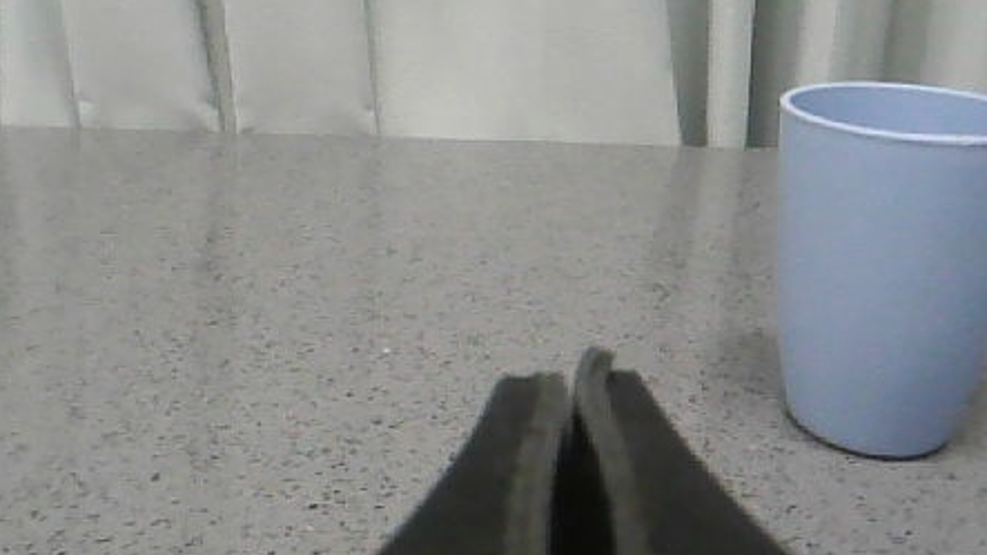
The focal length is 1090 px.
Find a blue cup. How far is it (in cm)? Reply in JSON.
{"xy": [907, 179], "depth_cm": 30.3}
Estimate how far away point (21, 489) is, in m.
0.306
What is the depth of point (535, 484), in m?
0.093
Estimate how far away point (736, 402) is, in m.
0.374
